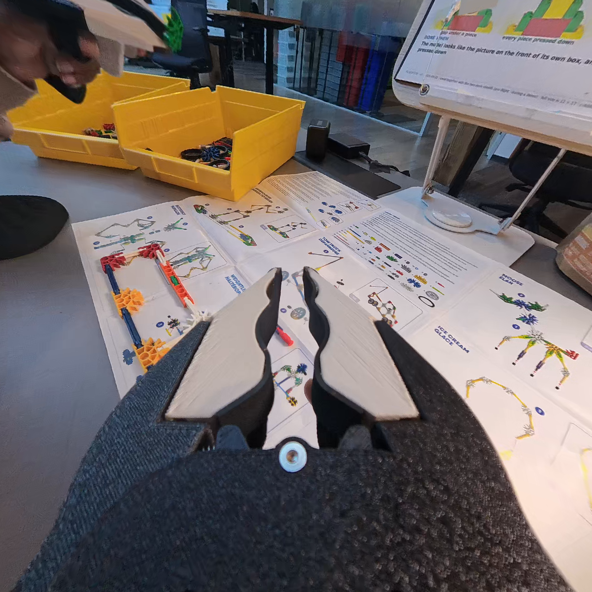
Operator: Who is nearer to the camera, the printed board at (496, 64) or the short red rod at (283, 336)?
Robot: the short red rod
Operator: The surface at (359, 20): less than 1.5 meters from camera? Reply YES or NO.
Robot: NO
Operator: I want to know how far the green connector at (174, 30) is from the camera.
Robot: 0.232 meters
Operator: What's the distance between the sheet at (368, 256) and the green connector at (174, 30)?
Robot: 0.307 meters
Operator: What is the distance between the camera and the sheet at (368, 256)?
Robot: 0.340 meters
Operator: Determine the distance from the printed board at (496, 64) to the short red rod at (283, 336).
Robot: 0.386 meters
